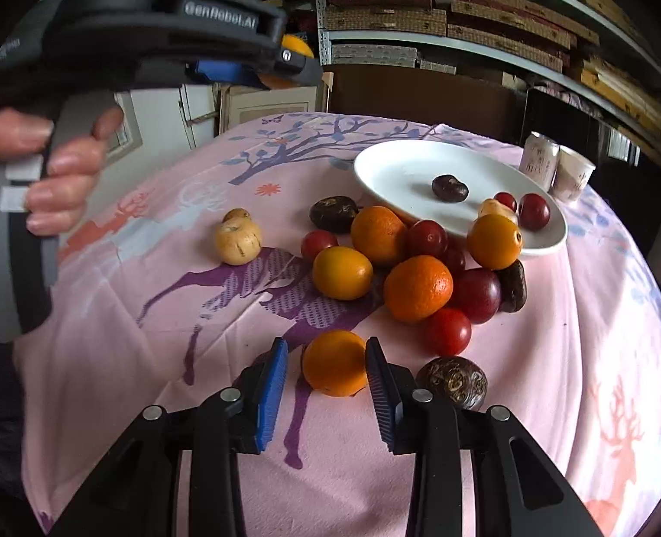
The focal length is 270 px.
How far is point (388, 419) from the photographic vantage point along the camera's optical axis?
7.2 centimetres

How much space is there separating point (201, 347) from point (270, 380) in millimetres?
99

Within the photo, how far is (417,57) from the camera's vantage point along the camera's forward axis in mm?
863

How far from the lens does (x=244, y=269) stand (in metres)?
0.214

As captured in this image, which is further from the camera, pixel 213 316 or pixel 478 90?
pixel 478 90

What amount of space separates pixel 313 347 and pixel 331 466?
2.50 inches

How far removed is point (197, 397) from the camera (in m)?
0.133

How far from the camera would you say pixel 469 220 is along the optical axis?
24.5cm

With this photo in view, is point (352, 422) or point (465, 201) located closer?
point (352, 422)

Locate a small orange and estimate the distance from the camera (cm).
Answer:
(334,363), 12.3 cm

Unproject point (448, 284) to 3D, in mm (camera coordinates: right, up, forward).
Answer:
(70, -9, 147)

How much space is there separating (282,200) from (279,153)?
16.2 cm

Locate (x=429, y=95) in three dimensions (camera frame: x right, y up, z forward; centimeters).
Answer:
(42.1, 73.8, 90.1)

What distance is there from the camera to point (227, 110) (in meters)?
1.214

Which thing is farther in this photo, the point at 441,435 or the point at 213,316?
the point at 213,316

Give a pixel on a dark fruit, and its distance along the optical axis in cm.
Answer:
(452, 381), 11.7 cm

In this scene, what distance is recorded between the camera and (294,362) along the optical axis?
0.153 m

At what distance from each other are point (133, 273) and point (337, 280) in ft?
0.677

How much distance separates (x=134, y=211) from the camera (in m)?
0.300

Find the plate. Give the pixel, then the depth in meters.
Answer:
(394, 165), 0.320 meters
